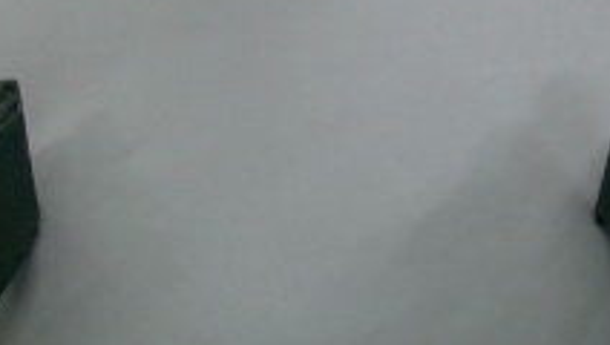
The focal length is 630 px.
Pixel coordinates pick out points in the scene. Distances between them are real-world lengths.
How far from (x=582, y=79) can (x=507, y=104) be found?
1.5 cm

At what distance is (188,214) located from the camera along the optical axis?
0.099m

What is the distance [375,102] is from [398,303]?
0.034 metres

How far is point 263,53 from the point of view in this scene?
0.109 m

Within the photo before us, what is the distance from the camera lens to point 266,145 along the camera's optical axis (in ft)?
0.339

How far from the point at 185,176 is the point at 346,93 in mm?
31

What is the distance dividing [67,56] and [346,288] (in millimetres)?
62

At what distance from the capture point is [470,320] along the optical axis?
0.096 meters

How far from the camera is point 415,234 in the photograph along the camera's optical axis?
0.100 metres

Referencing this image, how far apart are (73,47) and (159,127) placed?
0.022 metres

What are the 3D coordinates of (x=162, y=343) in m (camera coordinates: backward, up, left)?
(-0.092, -0.025, 0.021)

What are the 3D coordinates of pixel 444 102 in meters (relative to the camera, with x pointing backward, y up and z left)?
(-0.108, 0.012, -0.024)

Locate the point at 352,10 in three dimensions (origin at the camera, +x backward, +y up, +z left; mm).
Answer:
(-114, 30, -9)

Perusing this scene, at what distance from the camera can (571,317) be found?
0.320 ft

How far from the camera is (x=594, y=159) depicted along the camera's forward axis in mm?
107

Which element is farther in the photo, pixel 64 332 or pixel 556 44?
pixel 556 44

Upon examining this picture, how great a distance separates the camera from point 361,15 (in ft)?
0.371

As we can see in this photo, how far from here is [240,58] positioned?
0.356ft

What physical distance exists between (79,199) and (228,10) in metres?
0.043
